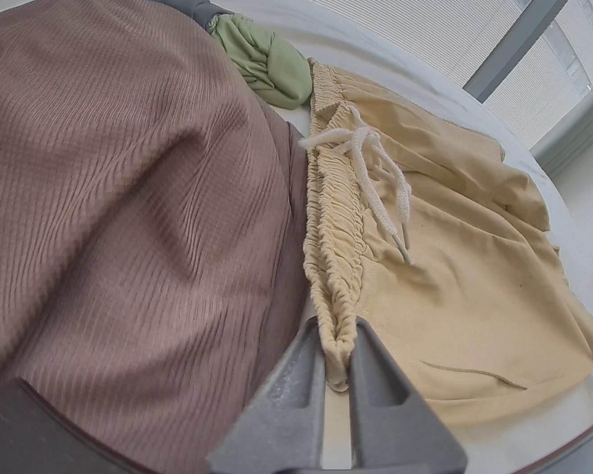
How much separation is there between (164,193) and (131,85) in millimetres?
62

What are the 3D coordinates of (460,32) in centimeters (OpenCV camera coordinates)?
(83.7, -105.1, 72.0)

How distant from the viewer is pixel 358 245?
0.117 m

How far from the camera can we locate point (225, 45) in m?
0.164

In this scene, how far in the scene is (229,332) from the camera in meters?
0.091

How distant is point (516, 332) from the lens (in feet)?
0.467

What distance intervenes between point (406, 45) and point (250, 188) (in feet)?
4.387

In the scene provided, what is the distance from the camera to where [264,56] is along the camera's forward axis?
171mm

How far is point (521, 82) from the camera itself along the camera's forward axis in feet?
2.515

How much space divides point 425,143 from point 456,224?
0.078m

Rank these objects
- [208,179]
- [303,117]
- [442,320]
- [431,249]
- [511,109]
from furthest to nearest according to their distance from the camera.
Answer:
[511,109], [303,117], [431,249], [442,320], [208,179]

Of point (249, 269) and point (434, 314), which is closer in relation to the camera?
point (249, 269)

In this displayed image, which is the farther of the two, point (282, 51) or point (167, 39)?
point (282, 51)

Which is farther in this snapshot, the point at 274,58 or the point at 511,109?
the point at 511,109

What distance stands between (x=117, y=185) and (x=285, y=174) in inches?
3.53

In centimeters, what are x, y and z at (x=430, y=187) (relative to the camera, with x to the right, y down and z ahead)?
(11.9, -4.2, 18.2)

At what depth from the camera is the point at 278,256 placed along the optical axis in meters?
0.118

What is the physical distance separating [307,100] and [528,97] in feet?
5.592

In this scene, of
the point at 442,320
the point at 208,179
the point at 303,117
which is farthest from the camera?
the point at 303,117

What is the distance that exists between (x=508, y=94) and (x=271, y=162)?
1650 mm

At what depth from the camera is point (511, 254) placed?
0.565 feet

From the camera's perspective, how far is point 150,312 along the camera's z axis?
0.079 m

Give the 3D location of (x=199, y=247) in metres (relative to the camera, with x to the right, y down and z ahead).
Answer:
(-0.040, 0.005, 0.096)
